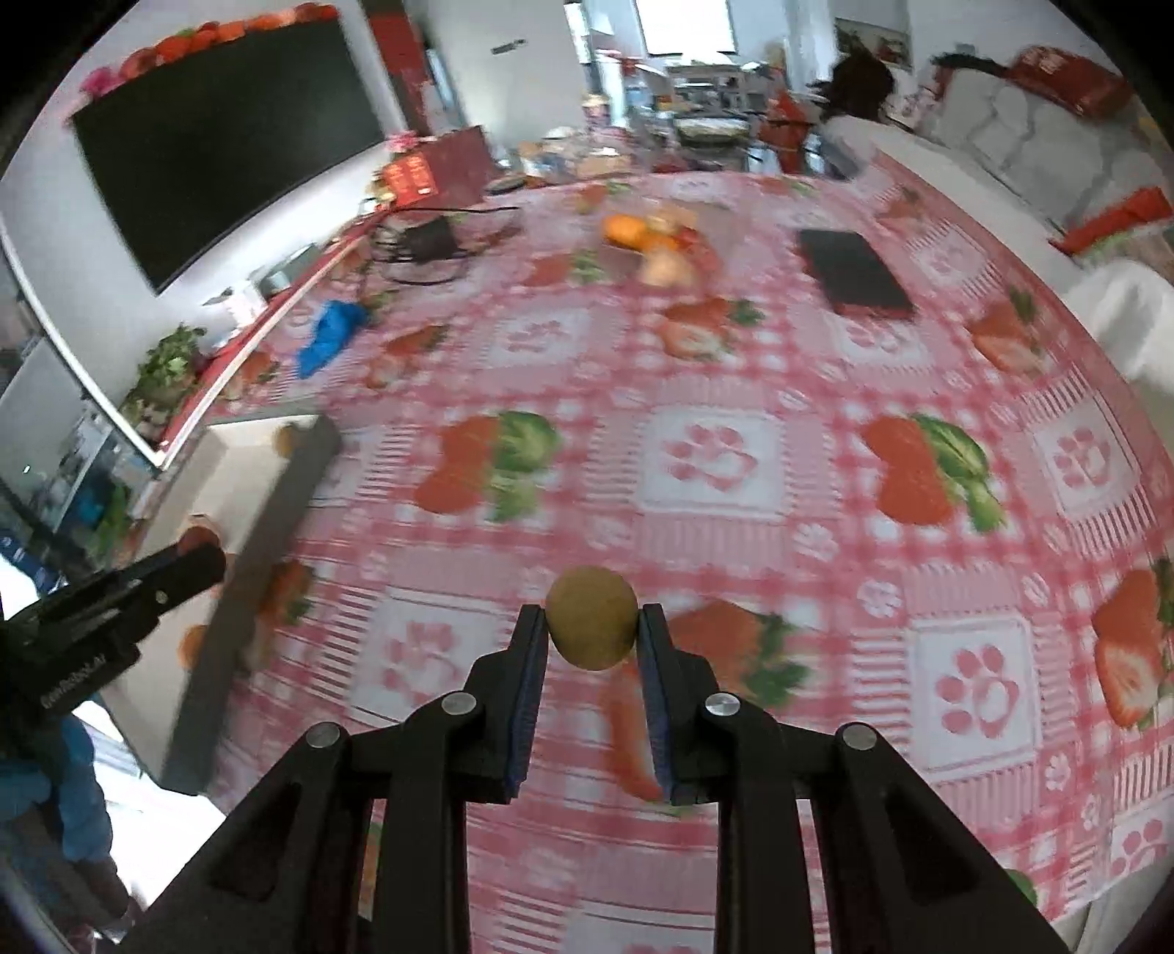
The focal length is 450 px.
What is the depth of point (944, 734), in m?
0.12
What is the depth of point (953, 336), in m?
0.24
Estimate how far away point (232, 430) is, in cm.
32.8
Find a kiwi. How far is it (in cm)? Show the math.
Position in the image: (593, 618)
Edge pixels: (587, 565), (597, 670)
Size in the image = sqrt((597 - 587)^2 + (670 - 565)^2) = 105 px
Physical size ≈ 2.7 cm
Depth = focal length * physical size / size in the image = 450 * 2.7 / 105 = 11.6 cm
